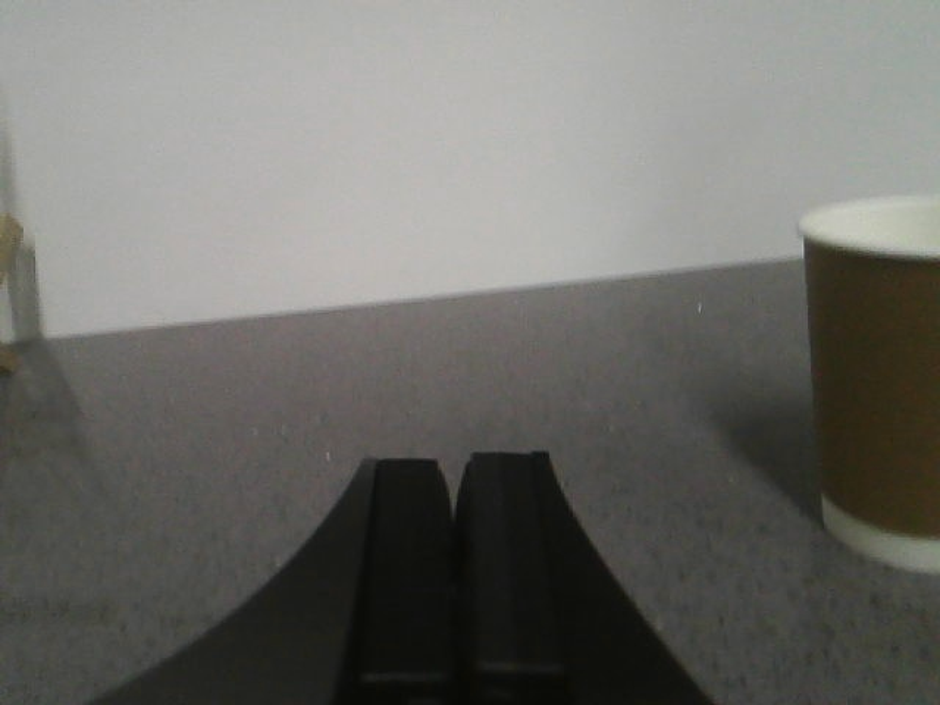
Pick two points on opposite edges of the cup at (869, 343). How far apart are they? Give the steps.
Real span: about 14.3 cm
Endpoints: (869, 200), (869, 555)
Span in pixels = 555 - 200 = 355 px
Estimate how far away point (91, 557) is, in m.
0.34
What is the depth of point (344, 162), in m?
0.66
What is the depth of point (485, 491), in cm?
10.1
